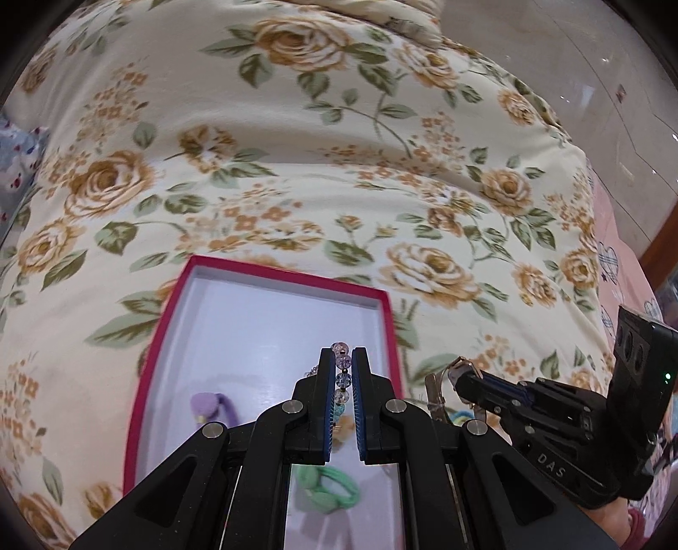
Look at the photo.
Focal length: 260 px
Q: As seen in the photo, which lies farther from the camera: the spot at <226, 197> or the spot at <227, 331>?
A: the spot at <226, 197>
Q: Okay, the spot at <240, 245> versus the spot at <459, 362>: which one's closer to the camera?
A: the spot at <459, 362>
Q: How far is the spot at <419, 222> from me, looking through this camera in inches?
A: about 16.9 in
Q: From where this photo was taken, how far away is the spot at <406, 283> in inches?
A: about 12.9 in
Q: Quick one: depth of the spot at <459, 368> in inches?
A: about 6.7 in
